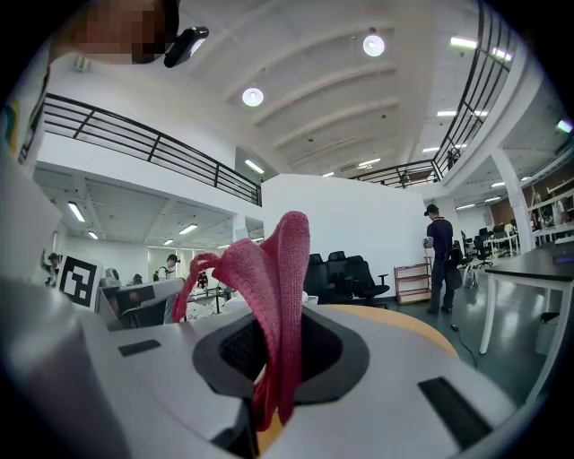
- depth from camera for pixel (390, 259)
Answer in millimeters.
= 2416
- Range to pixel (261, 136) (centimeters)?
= 506.0
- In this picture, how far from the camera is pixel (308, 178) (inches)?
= 139.1
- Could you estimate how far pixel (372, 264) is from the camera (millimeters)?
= 2573
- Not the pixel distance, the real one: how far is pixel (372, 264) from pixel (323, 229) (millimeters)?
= 1347
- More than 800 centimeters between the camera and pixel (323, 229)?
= no
